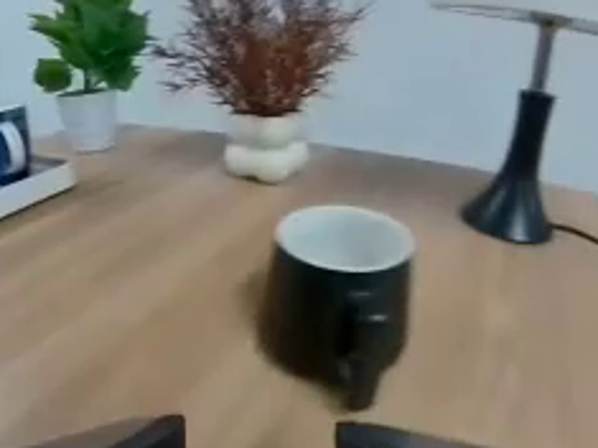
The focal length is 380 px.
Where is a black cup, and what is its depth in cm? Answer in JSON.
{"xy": [342, 291], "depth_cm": 17.0}
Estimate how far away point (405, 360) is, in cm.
20.6
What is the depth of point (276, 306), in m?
0.200
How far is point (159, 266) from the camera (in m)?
0.302
